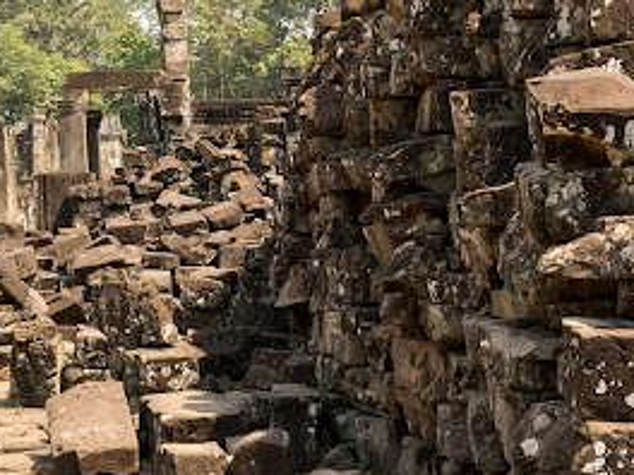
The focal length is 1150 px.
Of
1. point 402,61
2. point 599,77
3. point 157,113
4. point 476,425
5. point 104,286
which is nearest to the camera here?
point 599,77

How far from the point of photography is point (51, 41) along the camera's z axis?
5734cm

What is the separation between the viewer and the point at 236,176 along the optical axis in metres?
16.5

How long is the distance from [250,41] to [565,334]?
39477mm

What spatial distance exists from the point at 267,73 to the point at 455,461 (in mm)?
36797

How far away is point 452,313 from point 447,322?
2.1 inches

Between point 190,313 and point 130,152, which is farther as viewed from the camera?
point 130,152

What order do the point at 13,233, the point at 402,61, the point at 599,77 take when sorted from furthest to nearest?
1. the point at 13,233
2. the point at 402,61
3. the point at 599,77

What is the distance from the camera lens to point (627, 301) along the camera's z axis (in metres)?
3.60

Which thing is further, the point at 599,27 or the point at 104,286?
the point at 104,286

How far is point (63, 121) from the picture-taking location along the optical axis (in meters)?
24.2

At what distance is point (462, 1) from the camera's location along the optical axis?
577 cm

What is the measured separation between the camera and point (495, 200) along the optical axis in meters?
4.75

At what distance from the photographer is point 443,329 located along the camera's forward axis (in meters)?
5.42

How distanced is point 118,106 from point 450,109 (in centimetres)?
4242

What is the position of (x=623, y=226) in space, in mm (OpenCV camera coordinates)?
(947, -36, 3590)

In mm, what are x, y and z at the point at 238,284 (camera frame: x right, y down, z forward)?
(-699, 413, 10333)

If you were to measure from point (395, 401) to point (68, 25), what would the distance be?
176 ft

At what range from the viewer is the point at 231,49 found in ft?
139

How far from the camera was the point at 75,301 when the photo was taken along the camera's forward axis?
37.6ft

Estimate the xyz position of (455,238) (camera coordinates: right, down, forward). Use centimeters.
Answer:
(65, 0, 544)

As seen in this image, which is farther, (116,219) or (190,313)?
(116,219)

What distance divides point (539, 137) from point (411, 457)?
2.45 m
